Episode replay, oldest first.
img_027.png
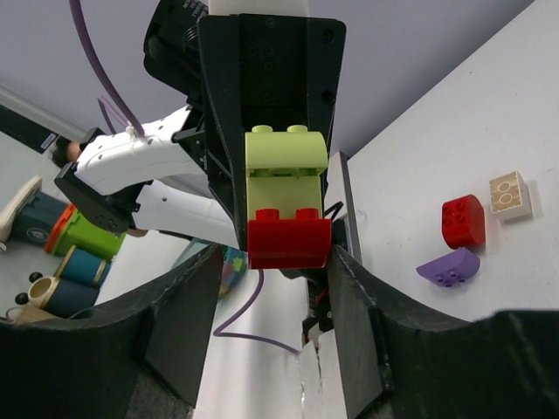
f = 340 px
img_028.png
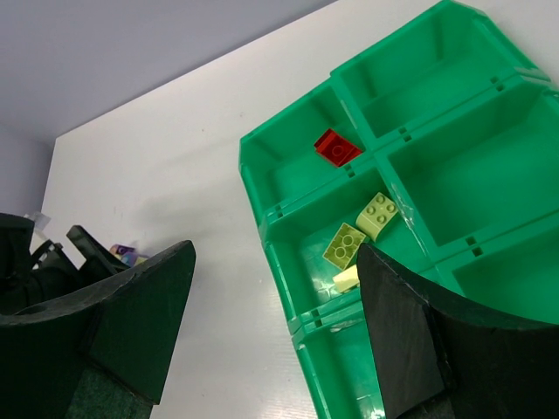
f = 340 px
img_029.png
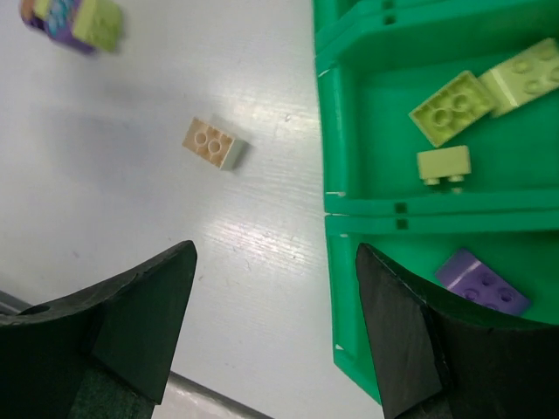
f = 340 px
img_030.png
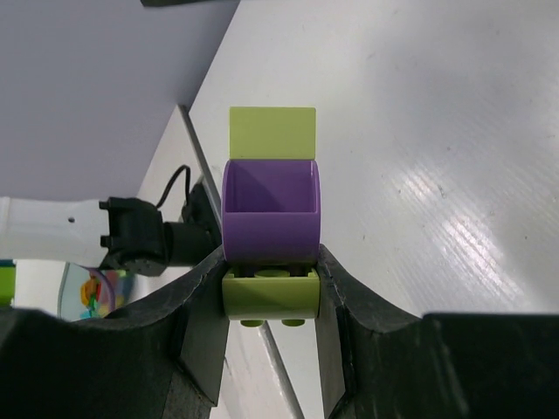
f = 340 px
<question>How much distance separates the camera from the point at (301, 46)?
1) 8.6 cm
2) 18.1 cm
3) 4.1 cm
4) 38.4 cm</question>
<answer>4</answer>
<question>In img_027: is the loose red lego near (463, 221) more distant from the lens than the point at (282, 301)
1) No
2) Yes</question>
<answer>1</answer>
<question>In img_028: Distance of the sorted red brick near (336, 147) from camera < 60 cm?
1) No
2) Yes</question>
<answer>2</answer>
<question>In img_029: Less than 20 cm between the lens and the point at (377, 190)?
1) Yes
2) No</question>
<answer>2</answer>
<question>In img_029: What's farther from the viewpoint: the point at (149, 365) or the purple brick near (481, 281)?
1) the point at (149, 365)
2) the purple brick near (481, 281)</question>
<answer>2</answer>
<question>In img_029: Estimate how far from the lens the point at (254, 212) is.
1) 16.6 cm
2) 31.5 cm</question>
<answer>2</answer>
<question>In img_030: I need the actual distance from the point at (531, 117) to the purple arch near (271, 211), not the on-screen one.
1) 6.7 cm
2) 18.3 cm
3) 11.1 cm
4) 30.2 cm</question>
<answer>2</answer>
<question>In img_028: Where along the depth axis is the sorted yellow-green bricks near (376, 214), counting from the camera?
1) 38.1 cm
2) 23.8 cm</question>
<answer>1</answer>
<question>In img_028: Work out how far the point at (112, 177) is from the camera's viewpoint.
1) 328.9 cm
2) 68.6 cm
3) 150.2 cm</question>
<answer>2</answer>
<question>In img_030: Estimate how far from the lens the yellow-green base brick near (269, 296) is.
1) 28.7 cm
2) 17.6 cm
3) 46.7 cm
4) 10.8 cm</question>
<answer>4</answer>
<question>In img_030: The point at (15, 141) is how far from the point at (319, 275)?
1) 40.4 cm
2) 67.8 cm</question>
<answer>2</answer>
